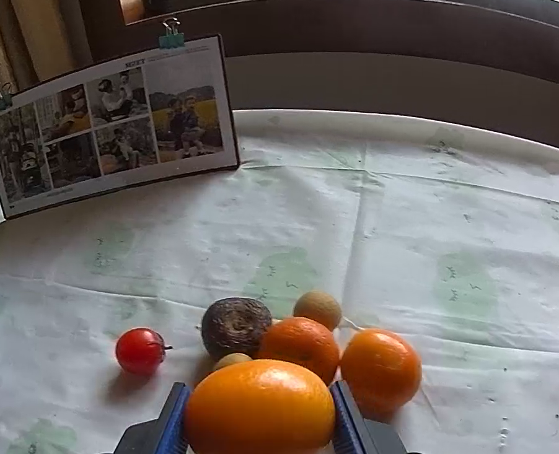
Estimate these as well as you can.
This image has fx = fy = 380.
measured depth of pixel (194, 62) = 359 millimetres
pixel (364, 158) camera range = 385 millimetres
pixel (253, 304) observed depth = 206 millimetres
